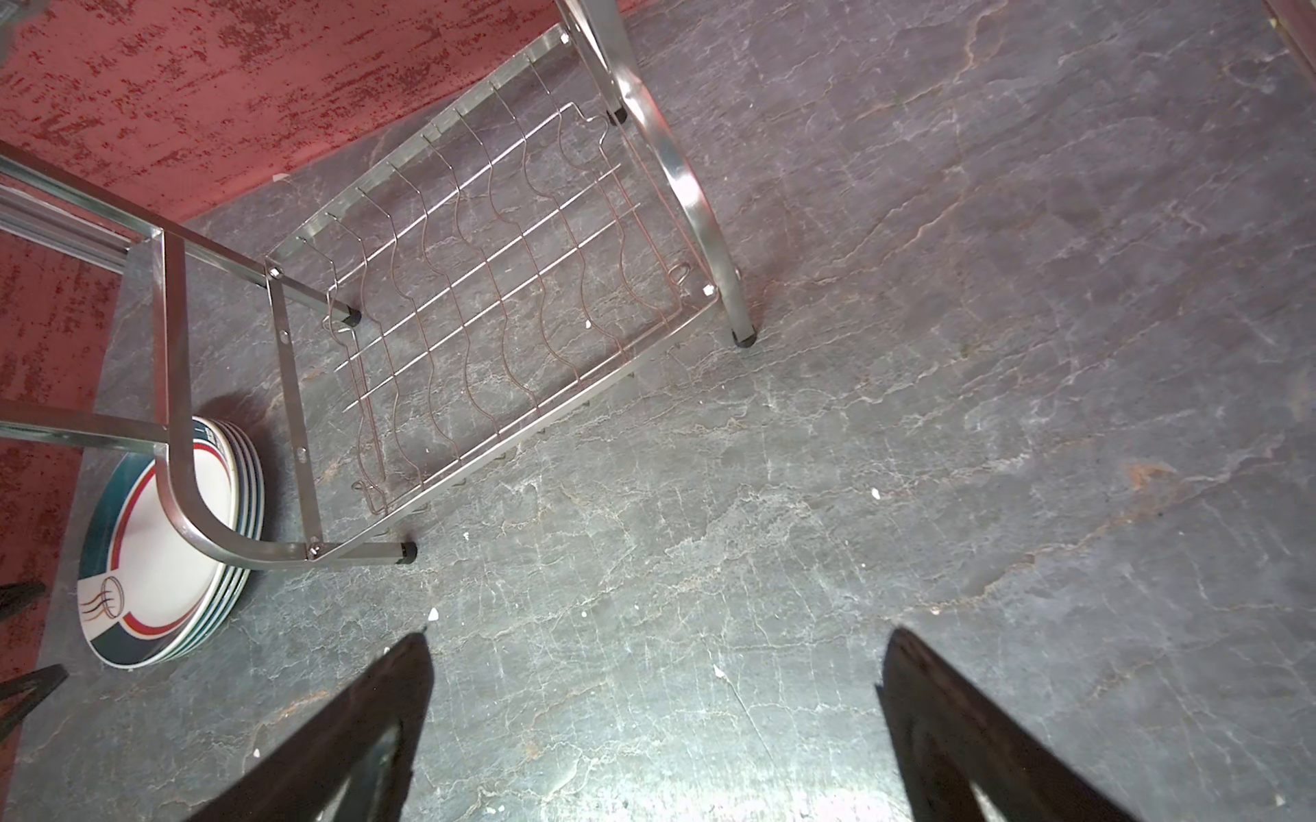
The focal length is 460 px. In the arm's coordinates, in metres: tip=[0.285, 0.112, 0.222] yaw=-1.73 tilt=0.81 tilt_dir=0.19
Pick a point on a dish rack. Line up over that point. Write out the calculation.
Dish rack: pixel (436, 372)
Spot straight below the gripper: (766, 590)
Offset right in the image ≈ -0.273 m
Offset up in the image ≈ 0.160 m
Image right, in the arm's axes = (cos(yaw), sin(yaw)) = (cos(-1.73), sin(-1.73)) = (-0.159, -0.987)
Image up, in the arm's axes = (-sin(yaw), cos(yaw)) = (0.987, -0.159)
Move = offset right · image right + offset up · image up = -0.273 · (-0.159, -0.987) + 0.160 · (0.987, -0.159) = (0.201, 0.244) m
Target = tip + move = (0.285, 0.112) + (0.201, 0.244) = (0.486, 0.356) m
Distance to move = √(0.201² + 0.244²) = 0.316 m
Already lined up (within 0.02 m)? 0.316 ≥ 0.02, so no
